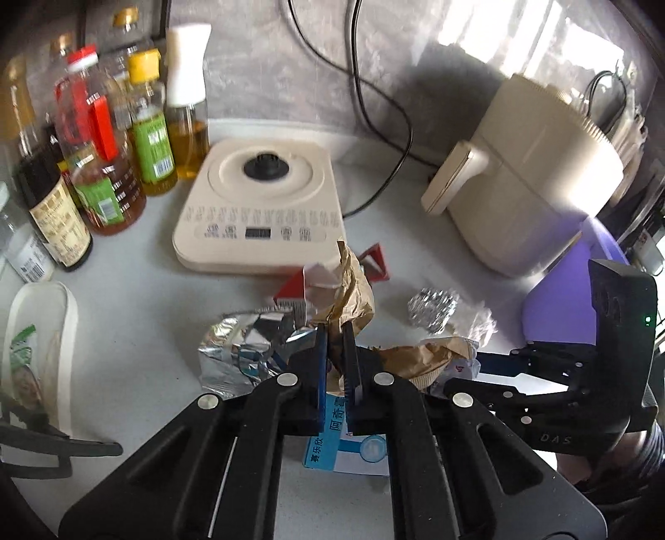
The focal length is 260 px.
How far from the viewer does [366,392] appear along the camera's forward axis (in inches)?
2.96

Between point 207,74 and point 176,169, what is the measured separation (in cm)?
14.2

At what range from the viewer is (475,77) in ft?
0.888

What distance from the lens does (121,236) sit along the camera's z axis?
0.220 metres

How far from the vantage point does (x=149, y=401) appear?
144mm

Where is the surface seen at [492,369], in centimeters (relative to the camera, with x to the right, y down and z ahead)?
(13.1, 8.4, 16.7)

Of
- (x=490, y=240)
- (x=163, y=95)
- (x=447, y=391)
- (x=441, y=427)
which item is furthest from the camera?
(x=490, y=240)

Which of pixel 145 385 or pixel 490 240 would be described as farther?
pixel 490 240

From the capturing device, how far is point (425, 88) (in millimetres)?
297

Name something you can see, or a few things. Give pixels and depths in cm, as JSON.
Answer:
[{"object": "crumpled brown paper", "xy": [351, 291], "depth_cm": 12.3}]

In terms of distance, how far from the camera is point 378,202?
34.4 cm

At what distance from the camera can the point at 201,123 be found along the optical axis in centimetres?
26.0

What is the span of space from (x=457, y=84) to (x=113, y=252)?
519mm

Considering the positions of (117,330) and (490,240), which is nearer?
(117,330)

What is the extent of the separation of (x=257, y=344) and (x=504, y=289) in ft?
1.083

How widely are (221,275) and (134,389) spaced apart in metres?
0.137

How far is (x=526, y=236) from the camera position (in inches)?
9.87

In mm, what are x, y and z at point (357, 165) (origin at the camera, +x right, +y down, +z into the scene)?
(42, -166, 393)
